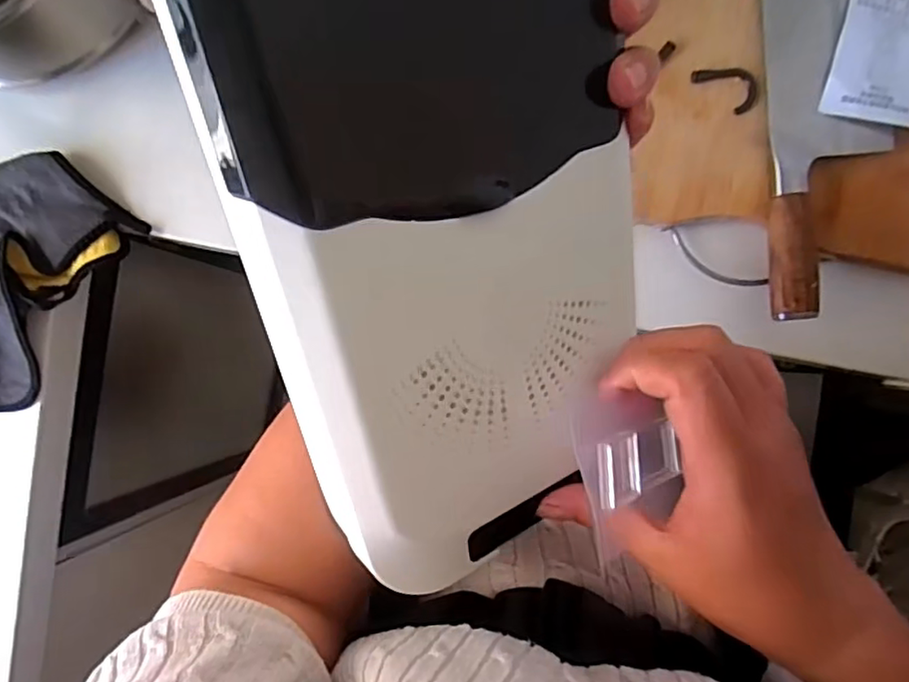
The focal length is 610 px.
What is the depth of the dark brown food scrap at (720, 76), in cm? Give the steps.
Edges: (694, 69), (751, 111)
Physical span ≈ 5.2 cm
Span in the image = √((751 − 694)² + (111 − 69)²) = 71 px
Depth = focal length × physical span / span in the image = 610 × 5.2 / 71 = 44.7 cm
